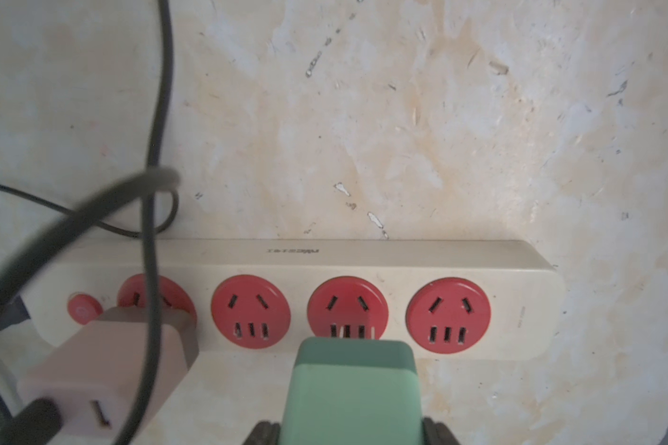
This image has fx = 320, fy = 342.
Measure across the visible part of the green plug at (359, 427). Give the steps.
Physical size ≈ 3.7 cm
Edge pixels: (281, 427), (421, 427)
Size in pixels = 421 - 281 = 140 px
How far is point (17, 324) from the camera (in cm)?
17.9
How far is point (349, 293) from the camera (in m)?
0.139
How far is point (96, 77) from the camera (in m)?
0.137
